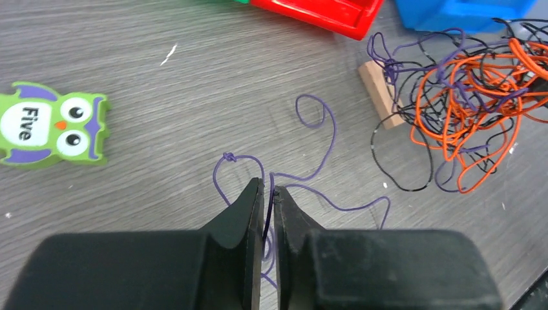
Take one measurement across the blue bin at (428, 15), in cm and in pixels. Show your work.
True span ≈ 15.3 cm
Edge pixels: (401, 16), (522, 16)
Span in pixels = 522 − 401 = 121 px
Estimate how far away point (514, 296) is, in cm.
32.0
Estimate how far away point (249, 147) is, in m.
0.243
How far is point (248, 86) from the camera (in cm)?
25.5
